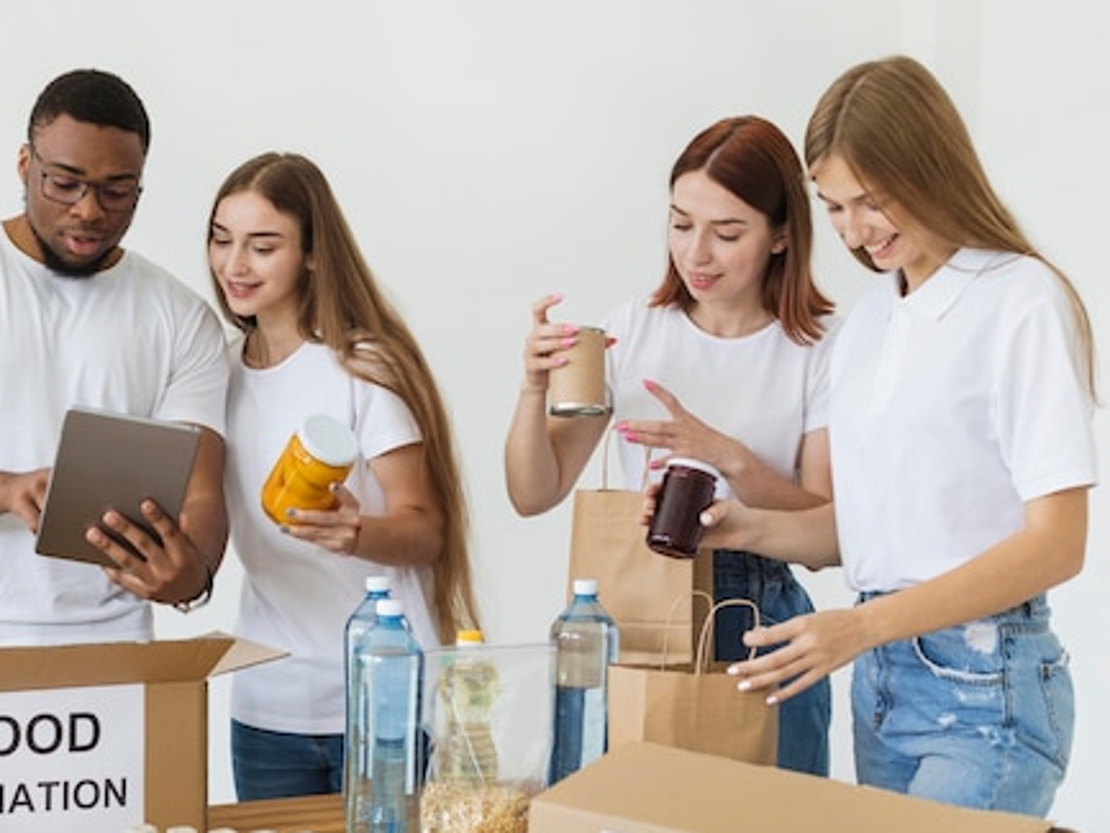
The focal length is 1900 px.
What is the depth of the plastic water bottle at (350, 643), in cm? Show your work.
Edges: (390, 582), (345, 724)
True size ≈ 15.6 cm
Apparent size = √((390 − 345)² + (724 − 582)²) = 149 px
Distance from the camera = focal length × true size / apparent size = 1900 × 15.6 / 149 = 198.9 cm
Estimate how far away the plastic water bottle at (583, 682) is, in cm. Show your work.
Edges: (585, 578), (583, 768)
True size ≈ 20.6 cm
Apparent size = √((585 − 583)² + (768 − 578)²) = 190 px
Distance from the camera = focal length × true size / apparent size = 1900 × 20.6 / 190 = 206.0 cm
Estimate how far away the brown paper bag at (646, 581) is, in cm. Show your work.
Edges: (638, 491), (638, 664)
True size ≈ 19.8 cm
Apparent size = 664 − 491 = 173 px
Distance from the camera = focal length × true size / apparent size = 1900 × 19.8 / 173 = 217.5 cm
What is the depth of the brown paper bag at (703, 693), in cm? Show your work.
Edges: (607, 711), (778, 711)
True size ≈ 16.5 cm
Apparent size = 778 − 607 = 171 px
Distance from the camera = focal length × true size / apparent size = 1900 × 16.5 / 171 = 183.3 cm
